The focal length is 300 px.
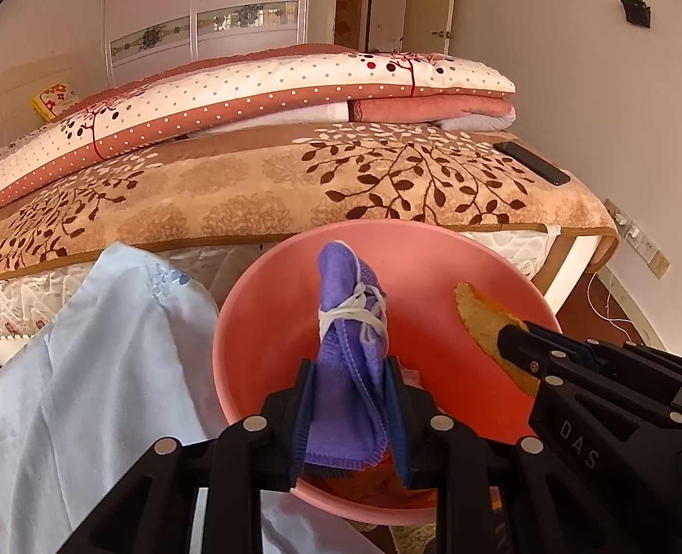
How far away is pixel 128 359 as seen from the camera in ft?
0.57

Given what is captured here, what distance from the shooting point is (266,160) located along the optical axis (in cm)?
38.5

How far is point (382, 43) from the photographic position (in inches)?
102.14

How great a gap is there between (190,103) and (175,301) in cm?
39.6

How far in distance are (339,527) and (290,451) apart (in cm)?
9.3

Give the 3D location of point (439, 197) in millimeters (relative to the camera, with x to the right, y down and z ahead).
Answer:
(123, -101, 358)

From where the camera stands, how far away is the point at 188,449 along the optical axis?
6.6 cm

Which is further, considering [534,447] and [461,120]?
[461,120]

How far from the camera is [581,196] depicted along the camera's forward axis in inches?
15.40

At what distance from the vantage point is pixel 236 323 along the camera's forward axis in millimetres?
178

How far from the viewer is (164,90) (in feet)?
1.32

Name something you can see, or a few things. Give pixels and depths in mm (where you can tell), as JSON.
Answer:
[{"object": "light blue cloth", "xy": [78, 368]}, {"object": "bed", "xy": [299, 181], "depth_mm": 353}, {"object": "pink plastic basin", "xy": [275, 319], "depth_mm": 227}, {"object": "crumpled purple face mask", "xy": [348, 339], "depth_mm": 115}]

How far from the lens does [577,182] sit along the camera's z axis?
41.9cm

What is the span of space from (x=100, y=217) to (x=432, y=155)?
48.6 centimetres

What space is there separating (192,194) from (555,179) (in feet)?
1.84

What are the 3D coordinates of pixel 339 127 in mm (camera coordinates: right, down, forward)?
(-4, -261, 485)

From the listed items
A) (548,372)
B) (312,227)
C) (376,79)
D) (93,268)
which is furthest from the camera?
(376,79)
